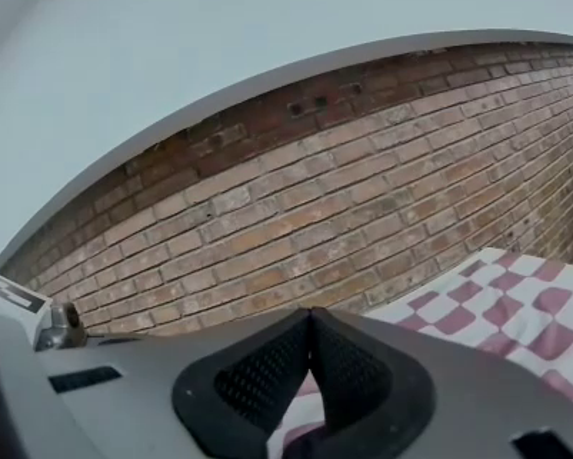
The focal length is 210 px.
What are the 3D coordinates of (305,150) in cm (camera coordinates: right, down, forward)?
(4.8, -21.3, 55.9)

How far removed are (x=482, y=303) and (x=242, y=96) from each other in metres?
0.757

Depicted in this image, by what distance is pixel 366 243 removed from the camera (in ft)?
1.867

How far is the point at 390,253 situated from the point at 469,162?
1.302 feet

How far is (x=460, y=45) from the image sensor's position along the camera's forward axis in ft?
1.405

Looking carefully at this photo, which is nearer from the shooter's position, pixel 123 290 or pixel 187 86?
pixel 187 86

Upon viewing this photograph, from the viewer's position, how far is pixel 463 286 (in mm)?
445

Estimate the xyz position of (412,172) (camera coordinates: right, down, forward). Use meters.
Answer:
(0.357, -0.159, 0.538)

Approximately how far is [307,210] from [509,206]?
705 mm

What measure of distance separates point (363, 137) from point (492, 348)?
22.44 inches

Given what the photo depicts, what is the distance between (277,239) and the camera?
1.938 ft

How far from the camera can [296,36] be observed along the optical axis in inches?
15.59

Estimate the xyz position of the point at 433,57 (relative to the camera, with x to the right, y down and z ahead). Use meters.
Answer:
(0.479, -0.570, 0.486)

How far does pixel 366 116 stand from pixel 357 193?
8.95 inches

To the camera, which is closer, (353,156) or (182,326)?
(353,156)

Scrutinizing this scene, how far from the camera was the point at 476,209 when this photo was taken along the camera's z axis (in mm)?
528

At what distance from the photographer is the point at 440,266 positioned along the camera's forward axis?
556mm

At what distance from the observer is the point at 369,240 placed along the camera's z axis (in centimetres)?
56.8

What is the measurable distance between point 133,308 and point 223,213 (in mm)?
465

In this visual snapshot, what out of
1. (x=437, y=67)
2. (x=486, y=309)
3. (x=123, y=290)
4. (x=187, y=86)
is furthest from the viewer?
(x=123, y=290)

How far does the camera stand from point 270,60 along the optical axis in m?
0.409

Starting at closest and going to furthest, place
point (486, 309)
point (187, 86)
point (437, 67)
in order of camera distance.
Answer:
point (486, 309) < point (187, 86) < point (437, 67)

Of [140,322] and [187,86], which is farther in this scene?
[140,322]
